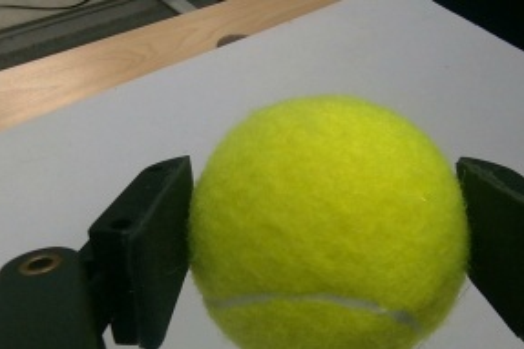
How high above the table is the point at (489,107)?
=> 0 millimeters.
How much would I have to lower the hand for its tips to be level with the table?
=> 132 millimeters.
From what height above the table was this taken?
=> 214 millimeters.
